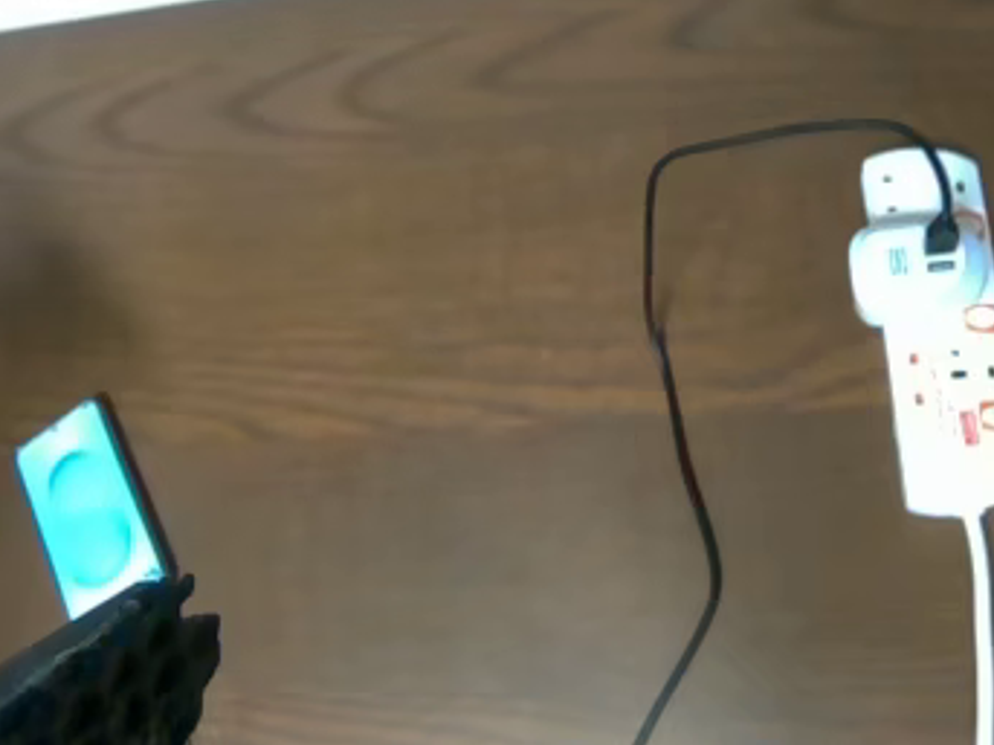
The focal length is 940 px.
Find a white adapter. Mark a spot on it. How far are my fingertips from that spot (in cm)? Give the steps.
Where the fingertips would meet: at (623, 627), depth ~ 9.5 cm
White adapter: at (928, 297), depth ~ 49.0 cm
Ahead = object depth - fingertip depth = 49.0 - 9.5 = 39.5 cm
Right of the fingertips ~ 15.8 cm
Down from the fingertips ~ -2.7 cm
Total distance = sqrt(ahead**2 + right**2 + down**2) = sqrt(39.5**2 + 15.8**2 + (-2.7)**2) = 42.6 cm
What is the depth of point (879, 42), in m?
0.610
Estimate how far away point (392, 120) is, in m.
0.669
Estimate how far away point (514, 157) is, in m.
0.636
